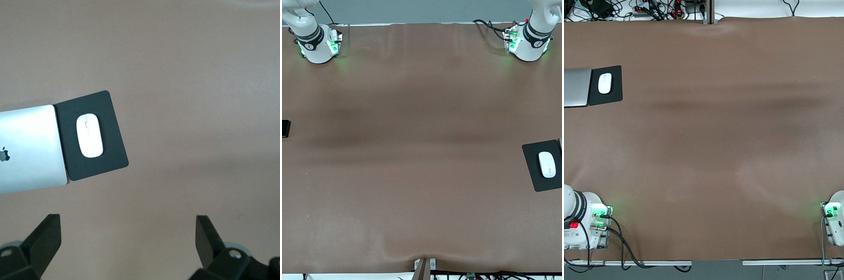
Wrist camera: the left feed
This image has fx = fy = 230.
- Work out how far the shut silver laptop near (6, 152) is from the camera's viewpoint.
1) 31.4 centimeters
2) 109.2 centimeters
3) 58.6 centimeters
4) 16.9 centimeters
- 3)
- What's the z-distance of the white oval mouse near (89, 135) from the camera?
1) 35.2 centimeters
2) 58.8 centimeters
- 2)
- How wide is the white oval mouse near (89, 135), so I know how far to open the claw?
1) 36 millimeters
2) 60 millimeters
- 2)
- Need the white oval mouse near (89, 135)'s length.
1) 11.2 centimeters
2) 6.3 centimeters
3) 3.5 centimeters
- 1)
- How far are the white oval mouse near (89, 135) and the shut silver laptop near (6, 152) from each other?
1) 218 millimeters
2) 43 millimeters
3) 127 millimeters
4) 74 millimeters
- 1)
